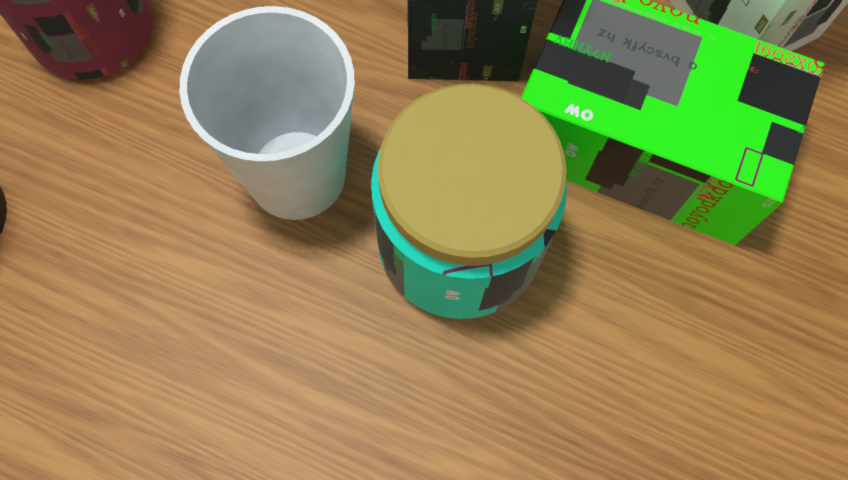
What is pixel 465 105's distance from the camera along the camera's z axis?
35.9 cm

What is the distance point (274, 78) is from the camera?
16.21 inches

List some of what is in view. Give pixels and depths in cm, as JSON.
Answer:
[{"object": "cup", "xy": [274, 106], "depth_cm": 43.1}, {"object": "jar", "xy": [467, 199], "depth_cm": 34.6}]

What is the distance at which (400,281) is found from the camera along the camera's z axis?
0.405 metres

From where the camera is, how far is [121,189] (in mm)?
448

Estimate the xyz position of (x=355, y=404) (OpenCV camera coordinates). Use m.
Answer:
(-0.033, 0.079, 0.415)

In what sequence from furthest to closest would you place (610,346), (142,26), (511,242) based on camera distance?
(142,26) > (610,346) > (511,242)

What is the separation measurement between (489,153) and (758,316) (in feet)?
0.578

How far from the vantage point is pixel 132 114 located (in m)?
0.462

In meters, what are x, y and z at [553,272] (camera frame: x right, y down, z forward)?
(0.065, 0.016, 0.437)

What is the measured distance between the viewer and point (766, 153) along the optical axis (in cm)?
39.2

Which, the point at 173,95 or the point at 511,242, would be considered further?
the point at 173,95

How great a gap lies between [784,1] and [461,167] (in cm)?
17.9

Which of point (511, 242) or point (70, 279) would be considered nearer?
point (511, 242)

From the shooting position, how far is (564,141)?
1.362ft

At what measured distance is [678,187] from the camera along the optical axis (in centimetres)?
41.1

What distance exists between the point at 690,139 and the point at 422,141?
128 mm

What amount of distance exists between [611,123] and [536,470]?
16.5 centimetres
